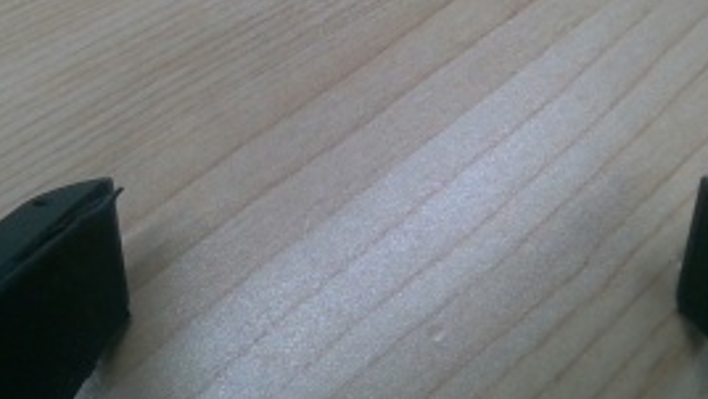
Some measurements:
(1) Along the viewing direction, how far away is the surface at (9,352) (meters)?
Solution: 0.060m
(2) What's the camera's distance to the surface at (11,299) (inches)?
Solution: 2.4in
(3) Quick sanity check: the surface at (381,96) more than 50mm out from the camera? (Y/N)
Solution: Y
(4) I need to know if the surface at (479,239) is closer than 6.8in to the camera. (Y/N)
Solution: Y
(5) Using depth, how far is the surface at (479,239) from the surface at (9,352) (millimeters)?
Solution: 73mm
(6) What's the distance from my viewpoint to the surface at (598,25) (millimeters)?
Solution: 121mm
